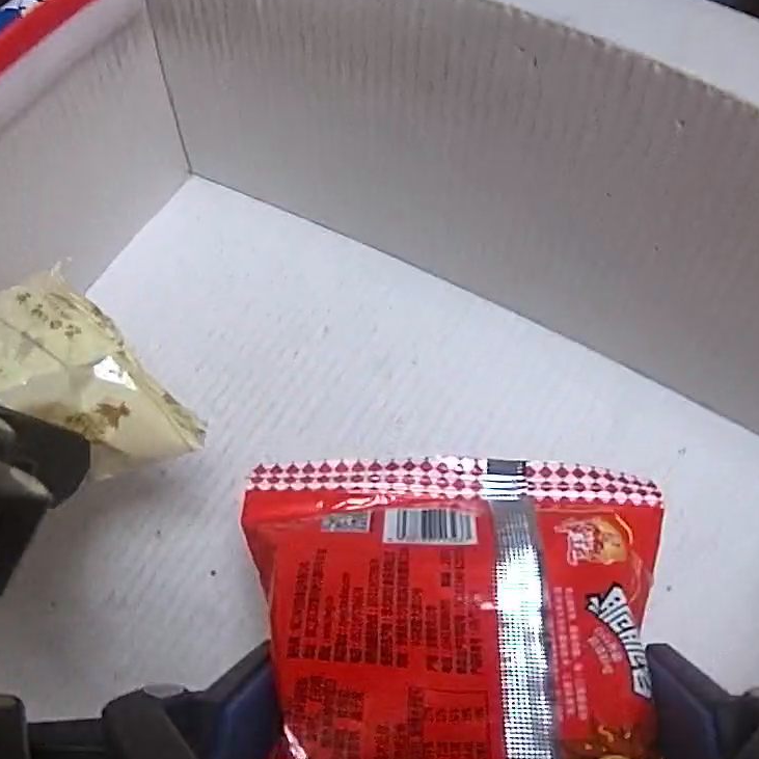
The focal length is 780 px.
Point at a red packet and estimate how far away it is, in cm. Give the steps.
Location: (457, 653)
Opposite edges: (273, 671), (644, 648)
Size in pixels = sqrt((644 - 273)**2 + (671 - 648)**2) = 372 px
Physical size ~ 6.5 cm
Distance from the camera = focal length * physical size / size in pixels = 780 * 6.5 / 372 = 13.6 cm
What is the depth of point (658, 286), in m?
0.21
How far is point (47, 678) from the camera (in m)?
0.19
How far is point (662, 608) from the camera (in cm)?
21.4
